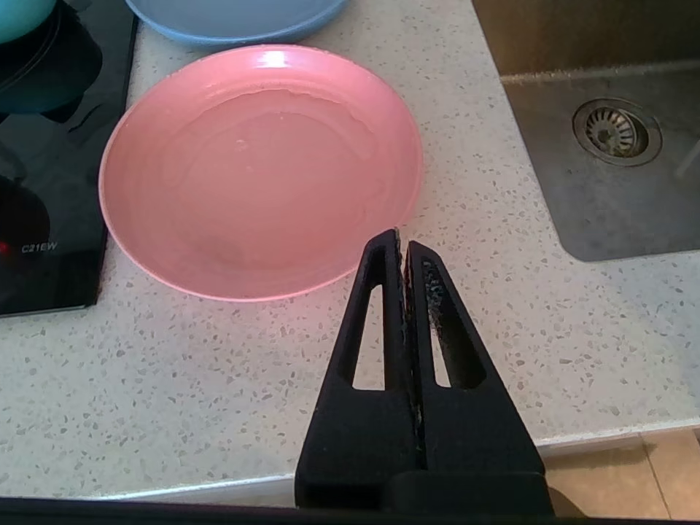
Operator: How far is point (115, 219) located from point (623, 431)? Use centimetres. No need to be exact.
Robot: The distance of point (115, 219) from point (623, 431) is about 31 centimetres.
Operator: Tell me the distance from the viewpoint to point (351, 235). Use centimetres. No need to be exact.
Robot: The camera's distance to point (351, 235) comes out to 30 centimetres.
Operator: How much distance separates the camera from point (623, 431)? Use centimetres. No need to be exact.
Robot: The estimated depth of point (623, 431) from the camera is 25 centimetres.
Operator: What's the distance from my viewpoint to point (146, 197)? Use centimetres. No need to be exact.
Robot: From the lens, point (146, 197) is about 31 centimetres away.
Operator: Point (98, 398) — depth? Use centimetres. No need to be exact.
Robot: Seen from the camera, point (98, 398) lies at a depth of 26 centimetres.
